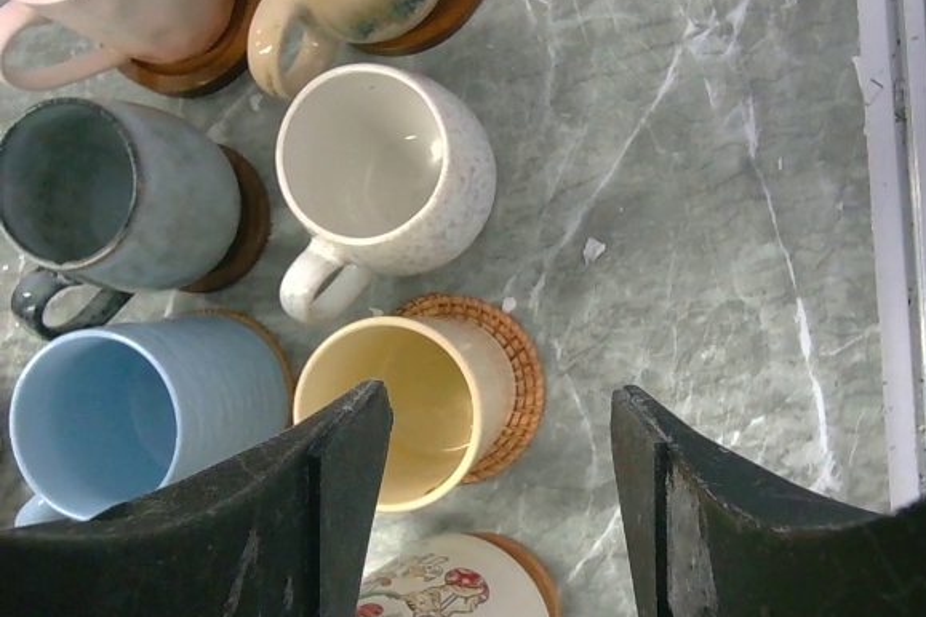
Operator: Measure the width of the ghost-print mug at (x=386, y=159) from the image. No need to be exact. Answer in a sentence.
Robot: The real-world width of the ghost-print mug at (x=386, y=159) is close to 9 centimeters.
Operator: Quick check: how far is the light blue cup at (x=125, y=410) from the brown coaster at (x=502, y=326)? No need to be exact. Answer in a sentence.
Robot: The segment joining the light blue cup at (x=125, y=410) and the brown coaster at (x=502, y=326) has a length of 23 centimeters.
